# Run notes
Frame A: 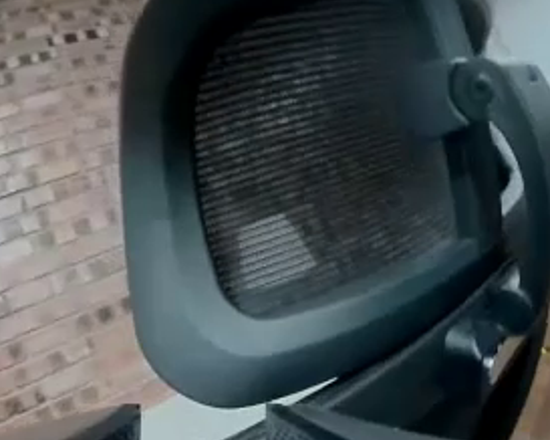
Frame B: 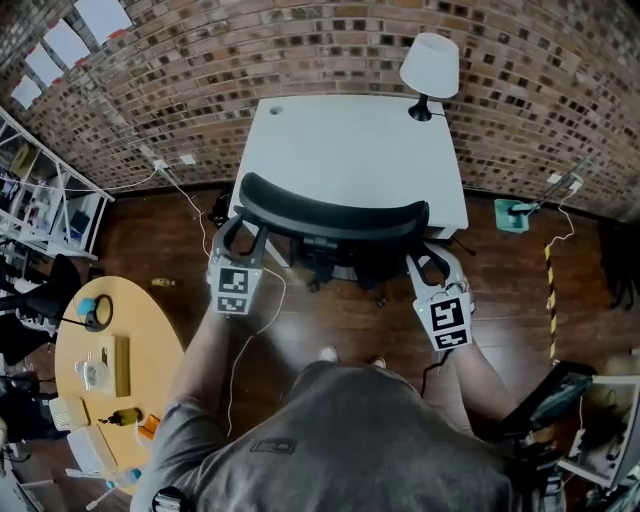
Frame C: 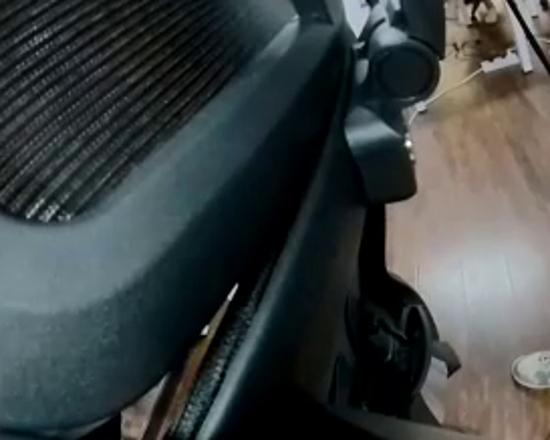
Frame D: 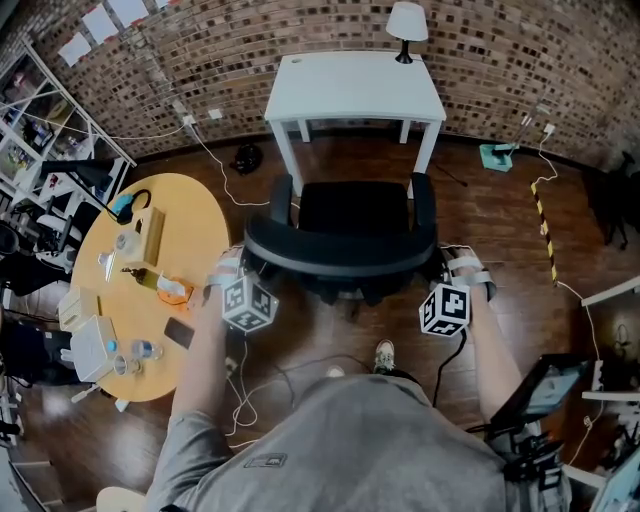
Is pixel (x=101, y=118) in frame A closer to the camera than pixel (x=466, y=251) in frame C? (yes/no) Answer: Yes.
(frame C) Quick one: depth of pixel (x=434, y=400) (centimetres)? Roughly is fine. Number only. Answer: 79
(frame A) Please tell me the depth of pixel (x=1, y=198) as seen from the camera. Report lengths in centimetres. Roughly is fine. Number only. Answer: 58
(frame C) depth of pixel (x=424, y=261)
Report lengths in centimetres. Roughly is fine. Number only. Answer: 116
